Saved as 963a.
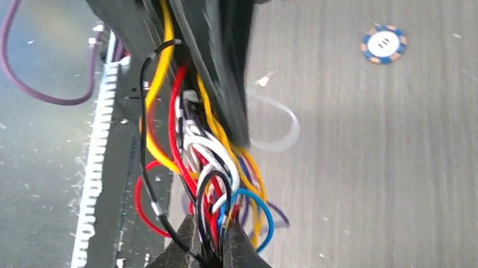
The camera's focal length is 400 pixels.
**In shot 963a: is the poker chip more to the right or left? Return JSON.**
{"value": "right"}

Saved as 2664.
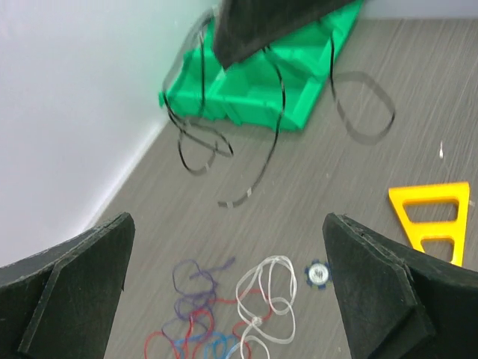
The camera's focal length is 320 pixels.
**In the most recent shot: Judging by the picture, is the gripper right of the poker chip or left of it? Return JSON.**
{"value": "left"}

